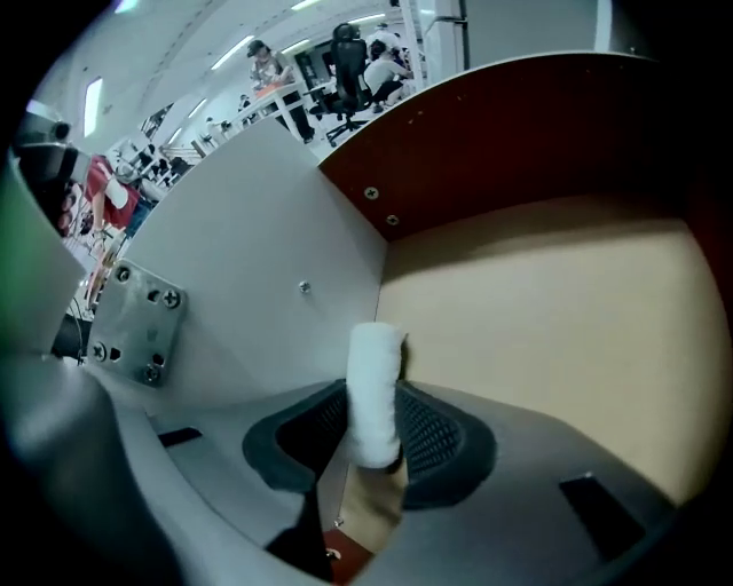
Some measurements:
- Distance from camera to the spot at (354, 211): does it exceed 0.21m? Answer yes or no.
= No
- Which is nearer to us in this shot, the spot at (434, 215) or the spot at (318, 182)?
= spot at (318, 182)
- depth from camera for the spot at (373, 337)
Measure in m. Just the number.
= 0.108
- How far is the spot at (434, 215) from the spot at (354, 211), in m? Just the number.
= 0.075
- Compare the depth of the spot at (365, 155) and the spot at (452, 240); which is closer to the camera?
= spot at (365, 155)
- Compute the depth of the spot at (296, 153) in camera coordinates. Measure in m. Just the number.
= 0.110
